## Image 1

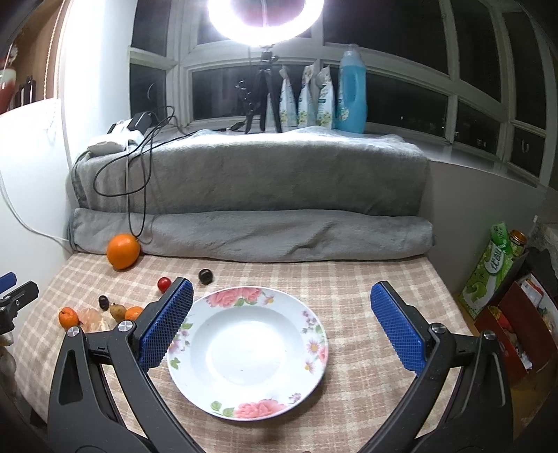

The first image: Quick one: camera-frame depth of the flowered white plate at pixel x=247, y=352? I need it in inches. about 8.5 in
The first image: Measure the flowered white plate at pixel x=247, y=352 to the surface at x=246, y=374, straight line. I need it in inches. about 1.2 in
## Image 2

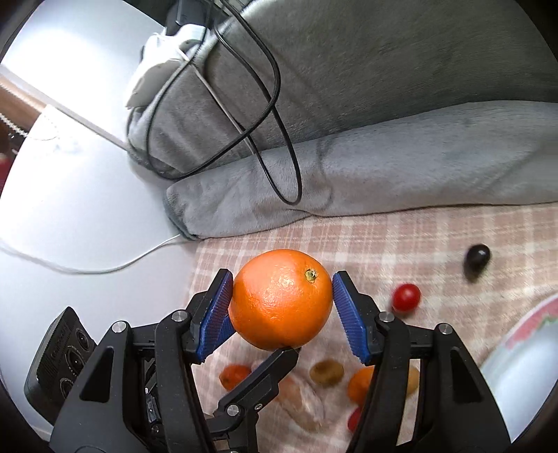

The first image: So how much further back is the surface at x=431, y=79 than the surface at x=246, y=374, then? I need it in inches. about 24.8 in
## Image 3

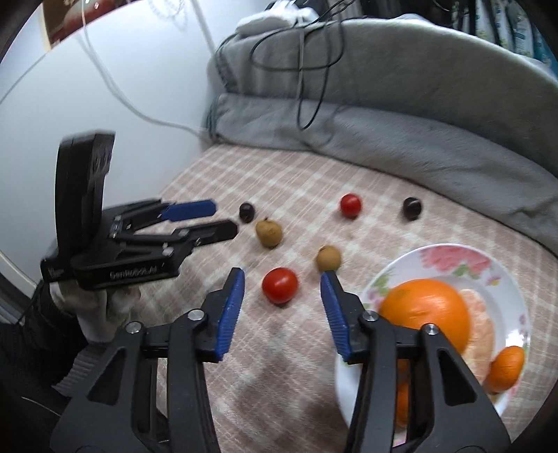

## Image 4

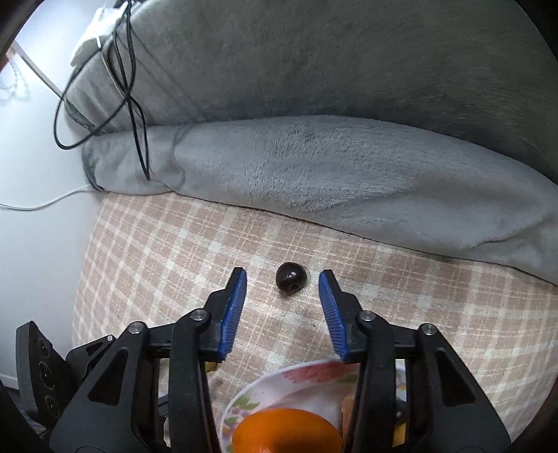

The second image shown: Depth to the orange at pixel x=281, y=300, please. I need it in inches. about 4.0 in
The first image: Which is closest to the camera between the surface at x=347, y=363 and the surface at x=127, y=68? the surface at x=347, y=363
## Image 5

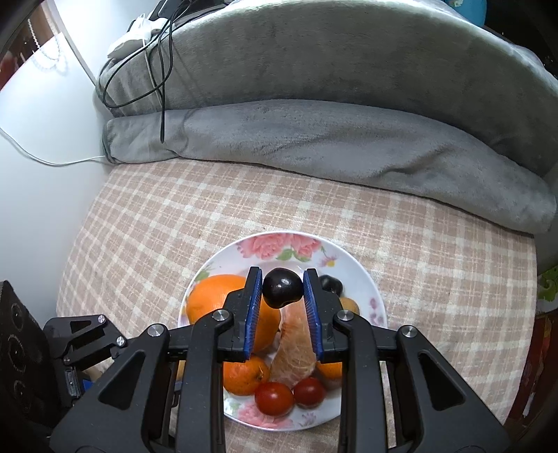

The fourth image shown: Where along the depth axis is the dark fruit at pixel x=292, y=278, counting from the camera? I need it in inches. about 5.9 in
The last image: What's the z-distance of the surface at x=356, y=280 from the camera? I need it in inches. about 6.4 in
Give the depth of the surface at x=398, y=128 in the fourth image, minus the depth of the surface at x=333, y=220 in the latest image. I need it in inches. -4.5 in
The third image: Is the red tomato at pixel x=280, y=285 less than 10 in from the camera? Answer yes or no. yes
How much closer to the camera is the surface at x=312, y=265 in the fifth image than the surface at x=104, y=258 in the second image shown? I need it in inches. 2.5 in
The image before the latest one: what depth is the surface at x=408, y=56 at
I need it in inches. about 2.8 in
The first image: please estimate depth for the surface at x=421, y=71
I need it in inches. about 31.8 in
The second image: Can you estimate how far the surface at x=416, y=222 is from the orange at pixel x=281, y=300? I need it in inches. about 5.7 in
